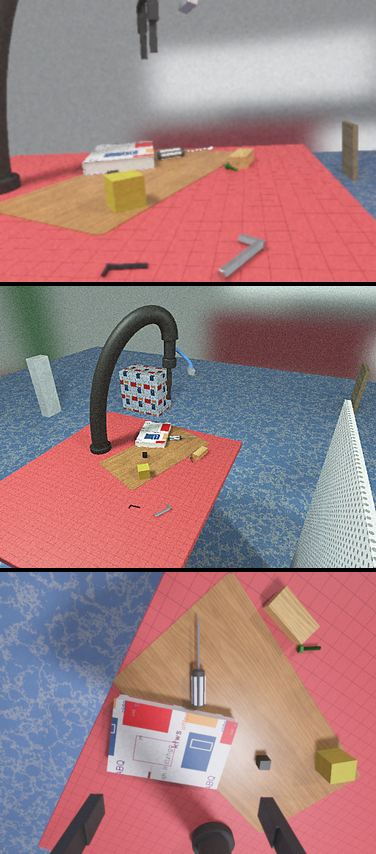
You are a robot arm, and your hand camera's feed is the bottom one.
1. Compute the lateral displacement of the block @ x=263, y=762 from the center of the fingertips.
Roughly 5.4 in right for the block @ x=263, y=762.
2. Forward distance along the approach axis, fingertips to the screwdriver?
About 7.7 in.
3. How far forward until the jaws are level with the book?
Around 7.7 in to go.
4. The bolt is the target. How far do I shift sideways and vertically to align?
Move the gripper 6.8 in right and 3.6 in up.
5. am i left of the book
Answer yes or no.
No
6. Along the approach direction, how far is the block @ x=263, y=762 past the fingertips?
About 8.1 in, forward only.
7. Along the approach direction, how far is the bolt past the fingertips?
8.1 in.
